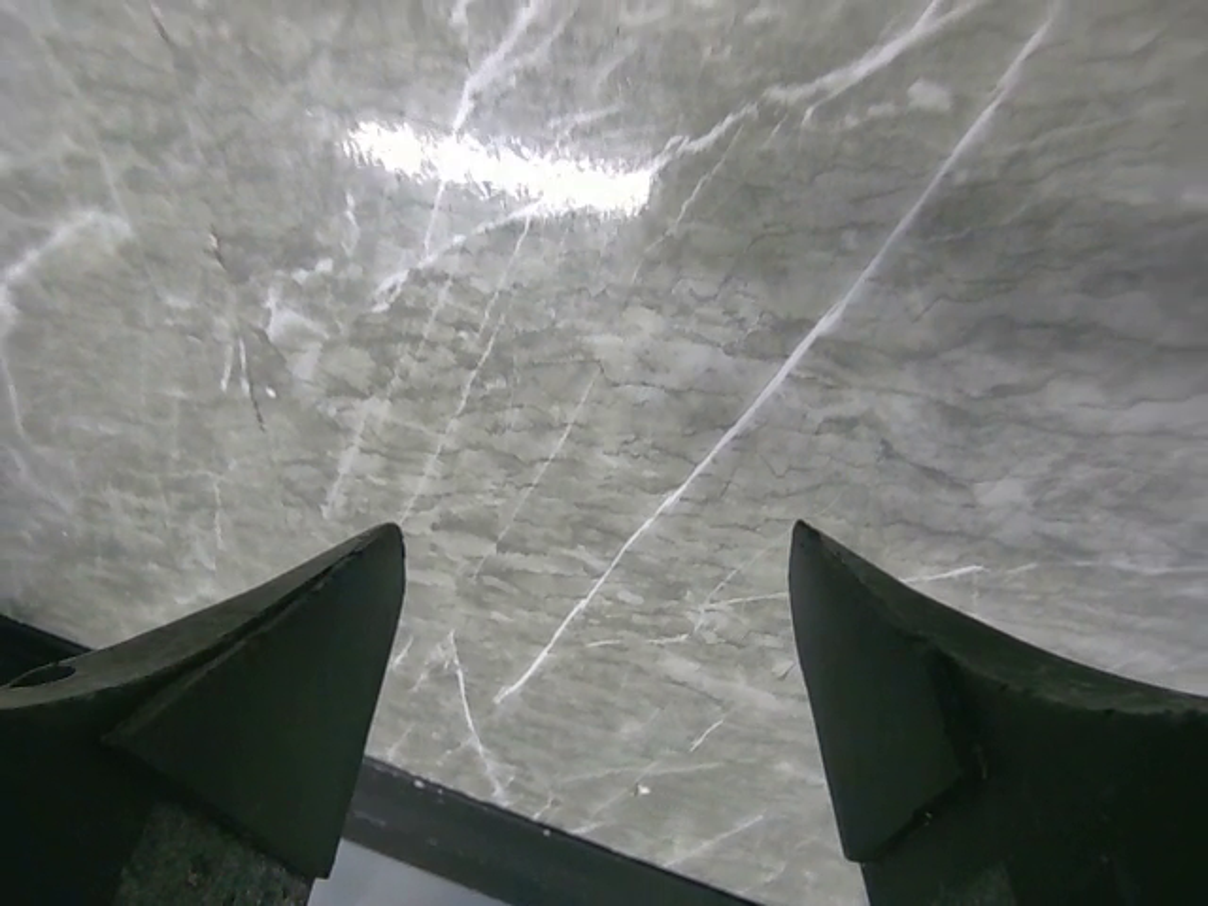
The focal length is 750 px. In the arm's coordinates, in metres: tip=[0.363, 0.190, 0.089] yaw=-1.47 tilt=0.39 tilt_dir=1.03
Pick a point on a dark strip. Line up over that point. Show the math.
Dark strip: pixel (510, 831)
Spot straight below the gripper: (689, 355)
Offset right in the image ~ -0.085 m
Offset up in the image ~ -0.325 m
Image right, in the arm's axes = (cos(yaw), sin(yaw)) = (cos(-1.47), sin(-1.47)) = (0.101, -0.995)
Image up, in the arm's axes = (-sin(yaw), cos(yaw)) = (0.995, 0.101)
Move = offset right * image right + offset up * image up = -0.085 * (0.101, -0.995) + (-0.325) * (0.995, 0.101) = (-0.332, 0.052) m
Target = tip + move = (0.363, 0.190) + (-0.332, 0.052) = (0.031, 0.242) m
Length of the move = sqrt((-0.332)**2 + 0.052**2) = 0.336 m
Lined up to begin with (within 0.02 m)? 0.336 >= 0.02, so no
